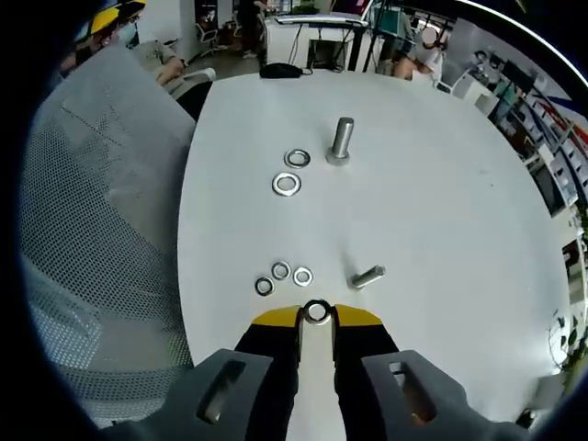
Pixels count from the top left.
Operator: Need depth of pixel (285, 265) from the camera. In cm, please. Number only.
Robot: 19.4
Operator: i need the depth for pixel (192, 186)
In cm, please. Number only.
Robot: 23.2
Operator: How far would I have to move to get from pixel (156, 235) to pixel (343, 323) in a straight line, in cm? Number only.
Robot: 24.8
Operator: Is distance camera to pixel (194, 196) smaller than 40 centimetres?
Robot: yes
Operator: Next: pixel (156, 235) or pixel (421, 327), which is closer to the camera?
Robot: pixel (421, 327)
